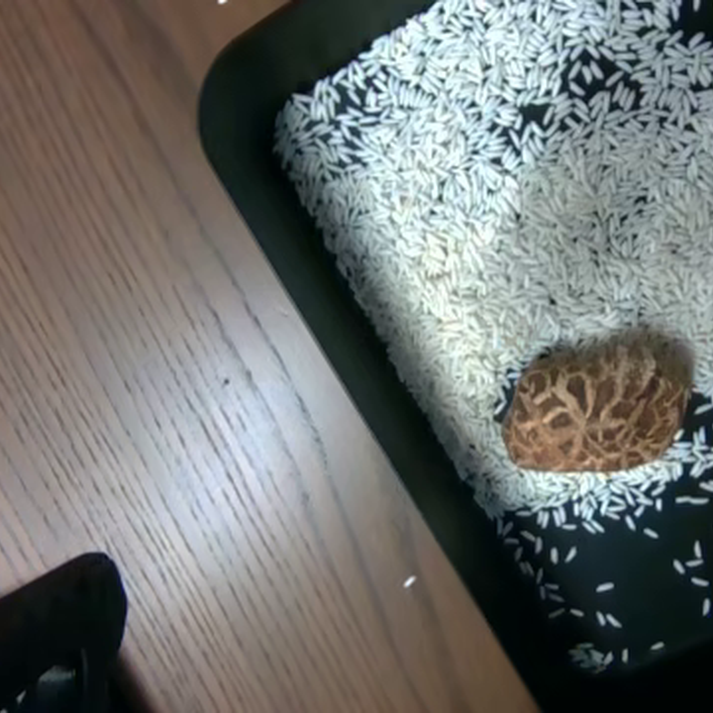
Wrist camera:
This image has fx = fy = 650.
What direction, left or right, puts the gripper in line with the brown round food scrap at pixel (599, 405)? Right, that's it.
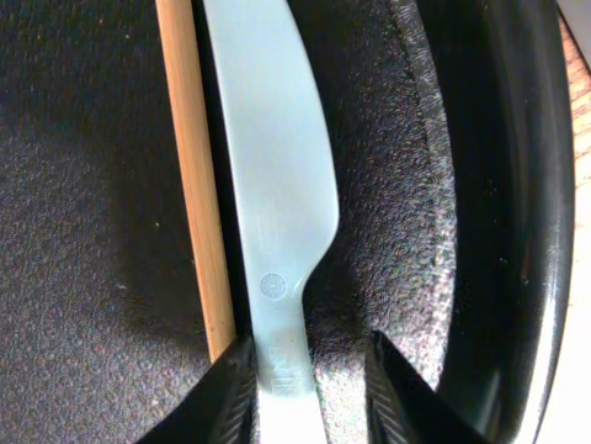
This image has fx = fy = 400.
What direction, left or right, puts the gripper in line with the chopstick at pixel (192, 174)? Left, that's it.
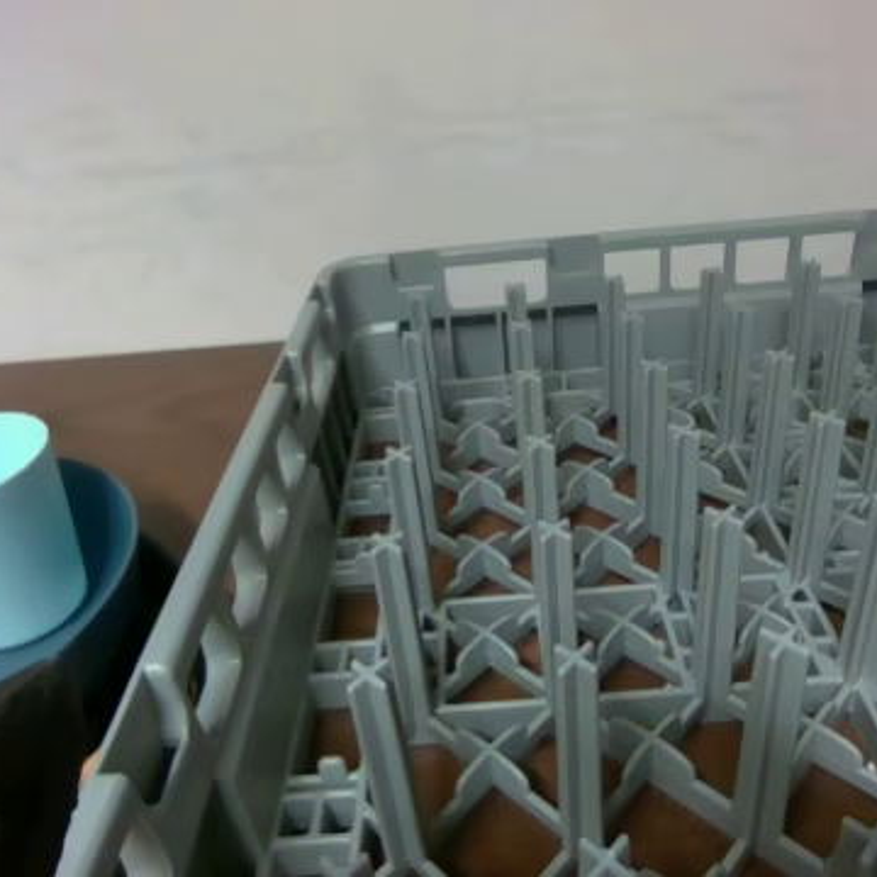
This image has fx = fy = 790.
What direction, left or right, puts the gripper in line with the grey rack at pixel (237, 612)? Left, that's it.
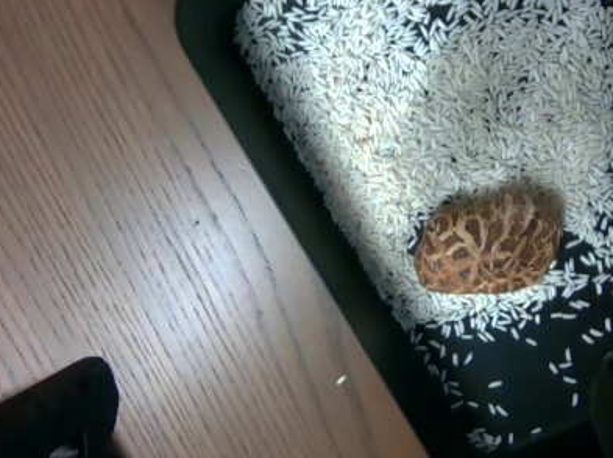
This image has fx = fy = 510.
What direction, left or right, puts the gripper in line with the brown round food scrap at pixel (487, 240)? Right, that's it.
